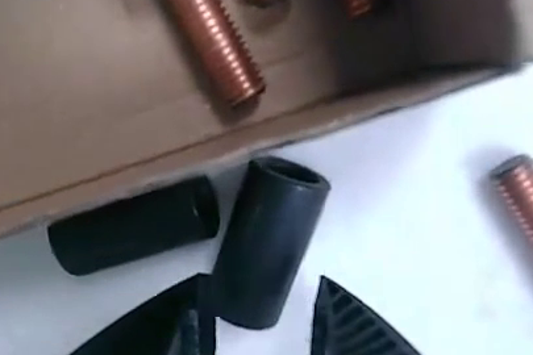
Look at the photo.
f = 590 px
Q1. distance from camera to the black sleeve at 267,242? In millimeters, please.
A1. The black sleeve at 267,242 sits about 124 millimeters away.

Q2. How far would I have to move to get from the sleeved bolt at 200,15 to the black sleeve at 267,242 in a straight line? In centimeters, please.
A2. My estimate is 4.8 centimeters.

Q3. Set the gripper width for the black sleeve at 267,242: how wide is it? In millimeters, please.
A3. Somewhere near 17 millimeters.

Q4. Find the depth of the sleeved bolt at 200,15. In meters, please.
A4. Somewhere near 0.118 meters.

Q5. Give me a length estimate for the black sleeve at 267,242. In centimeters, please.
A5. Probably 3.9 centimeters.

